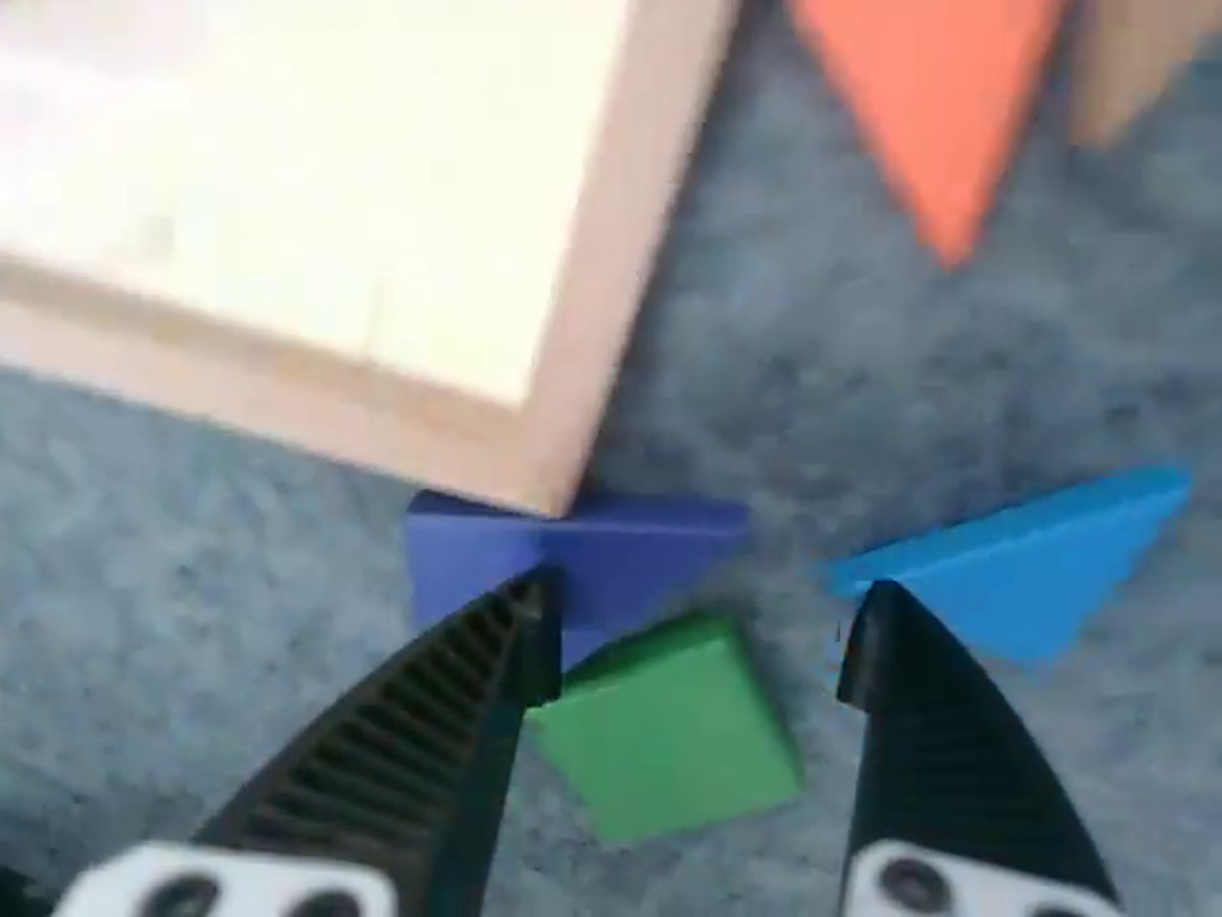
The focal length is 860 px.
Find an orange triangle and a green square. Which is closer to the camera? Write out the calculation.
Orange triangle: pixel (930, 88), depth: about 9.1 cm
Green square: pixel (665, 726), depth: about 13.7 cm
Compare the depths: 9.1 < 13.7
Closer: orange triangle
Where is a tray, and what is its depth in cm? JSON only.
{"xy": [631, 251], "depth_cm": 9.9}
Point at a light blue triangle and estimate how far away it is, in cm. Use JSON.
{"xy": [1020, 566], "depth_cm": 12.1}
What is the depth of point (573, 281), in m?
0.10
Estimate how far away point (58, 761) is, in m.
0.16
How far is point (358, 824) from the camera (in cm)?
8.1
